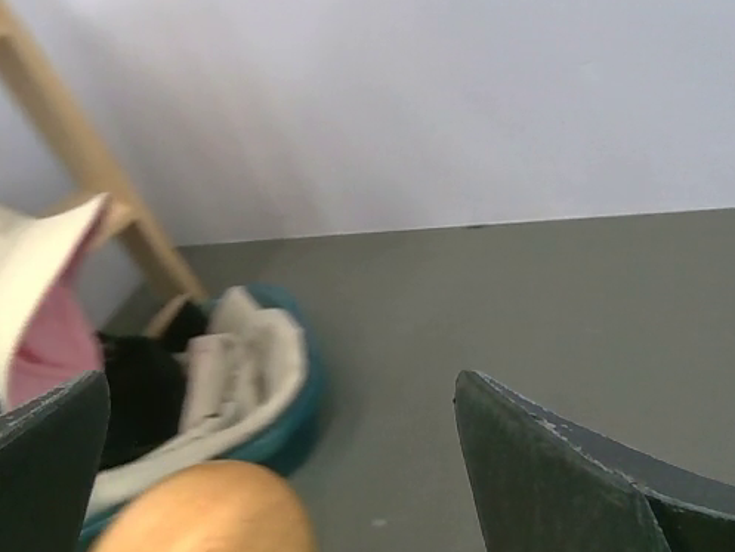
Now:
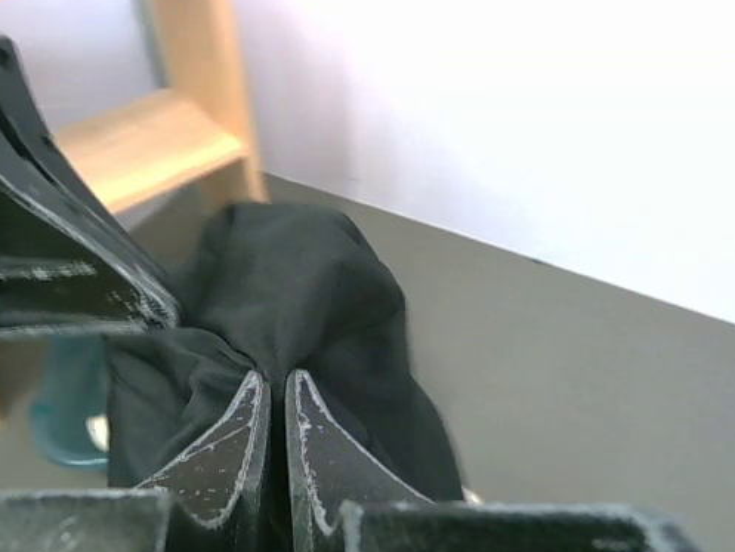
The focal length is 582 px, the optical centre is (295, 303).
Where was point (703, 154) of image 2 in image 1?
[563, 48]
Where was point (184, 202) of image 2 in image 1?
[137, 294]
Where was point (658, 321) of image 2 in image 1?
[612, 237]
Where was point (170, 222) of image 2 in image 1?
[126, 316]
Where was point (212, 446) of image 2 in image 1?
on the gripper
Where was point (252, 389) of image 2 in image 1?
moved
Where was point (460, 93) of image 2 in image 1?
[326, 92]
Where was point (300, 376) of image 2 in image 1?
moved
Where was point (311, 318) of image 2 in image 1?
moved
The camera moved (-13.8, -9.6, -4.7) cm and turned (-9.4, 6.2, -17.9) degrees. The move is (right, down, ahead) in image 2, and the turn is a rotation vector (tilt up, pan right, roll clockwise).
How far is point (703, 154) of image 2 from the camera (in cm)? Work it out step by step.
Match in image 1: (563, 48)
Lens distortion: small
Corrected for the turn = (563, 48) rotated by (9.4, -6.2, 17.9) degrees = (588, 34)
Disparity in y = 34 - 154 = -120 px
Pixels from centre = 34 - 303 = -269 px
Depth = (focal length × move down - pixels from centre × move ahead) / disparity = (582 × (-9.6) - (-269) × (-4.7)) / (-120) = (-5587.2 - 1264.3) / (-120) = -6851.5 / (-120) = 57.1 cm
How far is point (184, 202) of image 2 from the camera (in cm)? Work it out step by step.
Match in image 1: (137, 294)
Lens distortion: small
Corrected for the turn = (137, 294) rotated by (9.4, -6.2, 17.9) degrees = (90, 135)
Disparity in x = 90 - 184 = -94 px
Pixels from centre = 90 - 295 = -205 px
Depth = (focal length × move right - pixels from centre × move ahead) / disparity = (582 × (-13.8) - (-205) × (-4.7)) / (-94) = (-8031.6 - 963.5) / (-94) = -8995.1 / (-94) = 95.7 cm
